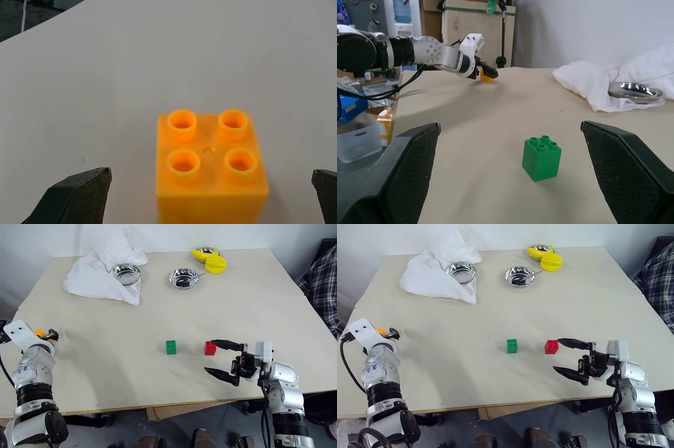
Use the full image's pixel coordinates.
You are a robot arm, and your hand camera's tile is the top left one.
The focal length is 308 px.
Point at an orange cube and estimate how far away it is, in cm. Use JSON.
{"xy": [210, 180], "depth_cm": 9.3}
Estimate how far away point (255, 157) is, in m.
0.094
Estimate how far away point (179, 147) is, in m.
0.102
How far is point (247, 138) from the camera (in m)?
0.103
